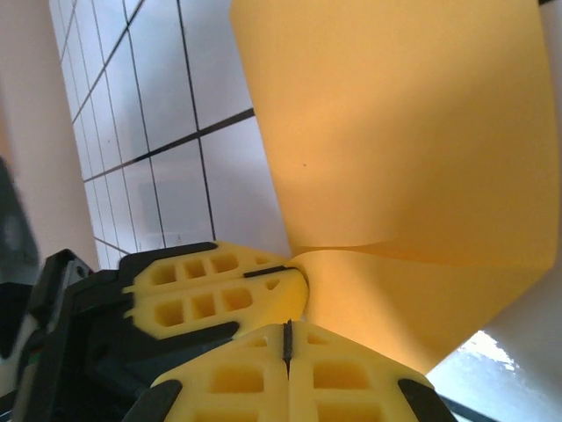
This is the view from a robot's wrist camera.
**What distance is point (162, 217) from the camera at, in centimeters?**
about 28.4cm

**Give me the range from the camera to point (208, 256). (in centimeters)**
about 14.3cm

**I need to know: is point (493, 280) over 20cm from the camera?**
no

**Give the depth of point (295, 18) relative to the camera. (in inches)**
about 4.8in

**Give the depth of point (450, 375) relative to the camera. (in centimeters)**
about 9.8cm

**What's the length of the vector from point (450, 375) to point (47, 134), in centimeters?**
about 70.3cm

